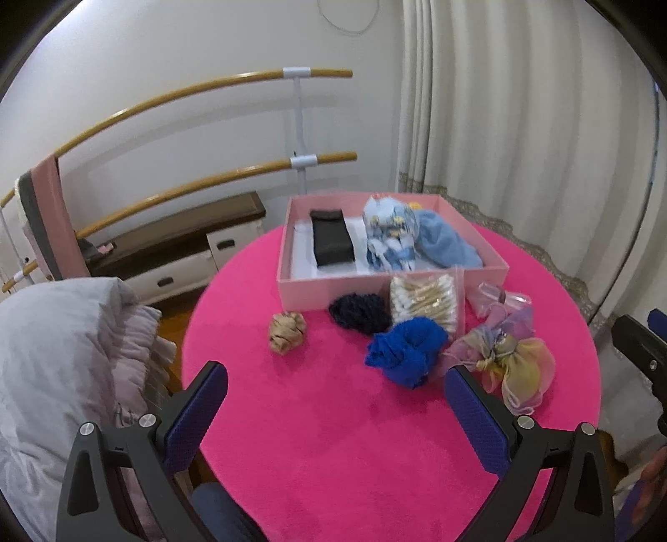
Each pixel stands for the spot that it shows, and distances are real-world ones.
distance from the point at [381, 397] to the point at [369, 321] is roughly 0.084 meters
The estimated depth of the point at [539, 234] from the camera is 0.909 meters.
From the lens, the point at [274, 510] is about 0.155 meters away.
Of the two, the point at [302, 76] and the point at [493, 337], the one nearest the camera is the point at [493, 337].
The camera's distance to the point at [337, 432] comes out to 0.212 meters.
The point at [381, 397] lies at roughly 0.237 meters from the camera.
